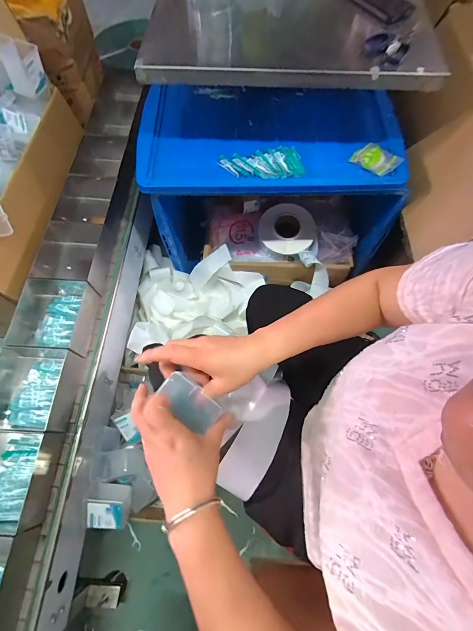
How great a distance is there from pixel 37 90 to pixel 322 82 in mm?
705

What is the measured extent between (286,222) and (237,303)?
0.299 metres

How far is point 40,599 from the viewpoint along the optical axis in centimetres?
52.6

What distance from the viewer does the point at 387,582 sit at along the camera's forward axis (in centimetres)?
22.1

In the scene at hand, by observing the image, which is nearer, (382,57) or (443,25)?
(382,57)

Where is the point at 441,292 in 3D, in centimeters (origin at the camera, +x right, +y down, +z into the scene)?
(18.8, -2.1, 27.2)

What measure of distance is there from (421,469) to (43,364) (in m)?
0.700

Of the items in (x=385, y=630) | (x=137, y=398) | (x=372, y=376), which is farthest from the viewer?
(x=137, y=398)

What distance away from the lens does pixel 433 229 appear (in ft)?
2.351

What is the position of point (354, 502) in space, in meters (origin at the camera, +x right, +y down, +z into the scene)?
(0.104, 0.166, 0.266)

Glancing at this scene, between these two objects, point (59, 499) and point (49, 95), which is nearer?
point (59, 499)

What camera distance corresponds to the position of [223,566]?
270 millimetres

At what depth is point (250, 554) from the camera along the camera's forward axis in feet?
2.534

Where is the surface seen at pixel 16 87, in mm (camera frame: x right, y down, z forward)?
(-548, -568, 751)

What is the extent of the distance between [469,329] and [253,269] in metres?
0.748

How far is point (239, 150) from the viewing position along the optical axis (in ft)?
2.372

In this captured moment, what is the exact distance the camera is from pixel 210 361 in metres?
0.342

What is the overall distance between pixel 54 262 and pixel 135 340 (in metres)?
0.283

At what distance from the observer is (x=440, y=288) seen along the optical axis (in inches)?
10.81

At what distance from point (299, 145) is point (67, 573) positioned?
1054 millimetres

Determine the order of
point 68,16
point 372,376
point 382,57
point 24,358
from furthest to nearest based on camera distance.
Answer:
point 68,16
point 24,358
point 382,57
point 372,376

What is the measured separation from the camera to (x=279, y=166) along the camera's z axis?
70.2cm
